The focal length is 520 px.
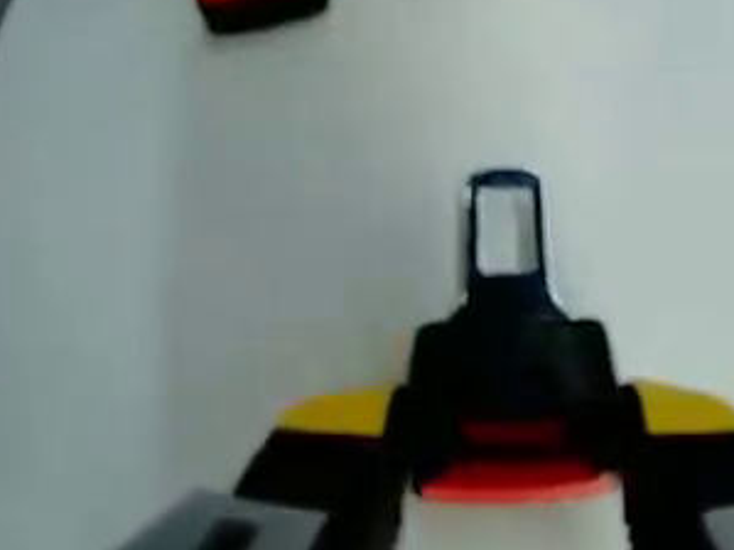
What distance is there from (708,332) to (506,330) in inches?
2.52

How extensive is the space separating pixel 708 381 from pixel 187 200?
17.5 cm

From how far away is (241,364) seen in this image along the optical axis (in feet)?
0.513

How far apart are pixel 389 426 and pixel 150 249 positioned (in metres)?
0.115

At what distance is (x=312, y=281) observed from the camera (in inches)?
6.17

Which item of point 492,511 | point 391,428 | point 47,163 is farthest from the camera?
point 47,163

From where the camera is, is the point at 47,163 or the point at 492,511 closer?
the point at 492,511

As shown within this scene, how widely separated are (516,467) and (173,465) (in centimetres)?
10.9

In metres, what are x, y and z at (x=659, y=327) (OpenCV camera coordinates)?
(0.081, 0.018, 0.130)

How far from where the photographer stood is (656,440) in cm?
8.0

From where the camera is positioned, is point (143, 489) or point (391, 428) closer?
point (391, 428)

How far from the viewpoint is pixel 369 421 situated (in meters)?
0.098

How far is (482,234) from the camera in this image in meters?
0.146

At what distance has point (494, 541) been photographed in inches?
5.11

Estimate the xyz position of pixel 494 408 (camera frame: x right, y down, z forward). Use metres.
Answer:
(0.026, 0.030, 0.108)

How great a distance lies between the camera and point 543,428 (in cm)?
10.5

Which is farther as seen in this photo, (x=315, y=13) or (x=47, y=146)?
(x=47, y=146)

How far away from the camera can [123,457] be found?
159 mm

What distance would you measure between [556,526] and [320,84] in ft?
0.521

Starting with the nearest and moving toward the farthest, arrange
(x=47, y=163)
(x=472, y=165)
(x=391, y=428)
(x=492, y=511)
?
(x=391, y=428) → (x=492, y=511) → (x=472, y=165) → (x=47, y=163)

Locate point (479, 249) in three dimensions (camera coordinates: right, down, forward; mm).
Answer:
(32, -7, 144)

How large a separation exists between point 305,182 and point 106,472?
0.416 ft

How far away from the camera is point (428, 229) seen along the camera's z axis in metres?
0.152
